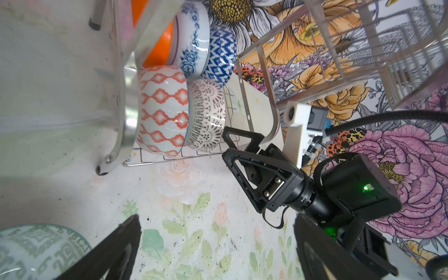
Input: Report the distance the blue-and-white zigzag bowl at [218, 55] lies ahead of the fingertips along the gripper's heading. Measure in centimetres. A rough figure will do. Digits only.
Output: 25
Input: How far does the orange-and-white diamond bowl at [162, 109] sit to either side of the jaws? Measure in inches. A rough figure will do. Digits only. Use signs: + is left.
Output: 2
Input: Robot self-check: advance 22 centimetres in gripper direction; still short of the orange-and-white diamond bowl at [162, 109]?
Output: Nope.
